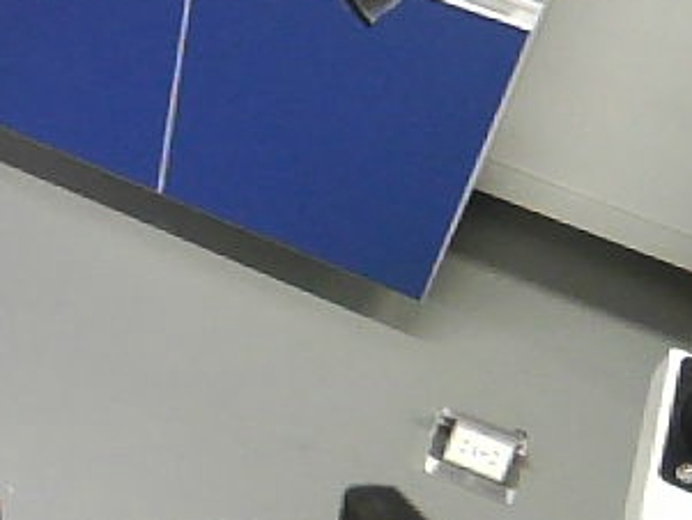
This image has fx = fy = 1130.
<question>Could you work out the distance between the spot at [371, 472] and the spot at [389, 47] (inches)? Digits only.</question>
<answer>20.1</answer>
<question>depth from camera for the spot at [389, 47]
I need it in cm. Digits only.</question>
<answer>133.1</answer>
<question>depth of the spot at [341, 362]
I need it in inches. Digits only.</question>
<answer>59.8</answer>
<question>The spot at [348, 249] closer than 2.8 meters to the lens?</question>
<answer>Yes</answer>
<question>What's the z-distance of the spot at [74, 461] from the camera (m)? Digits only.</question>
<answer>1.320</answer>
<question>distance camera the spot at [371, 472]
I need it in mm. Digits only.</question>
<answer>1409</answer>
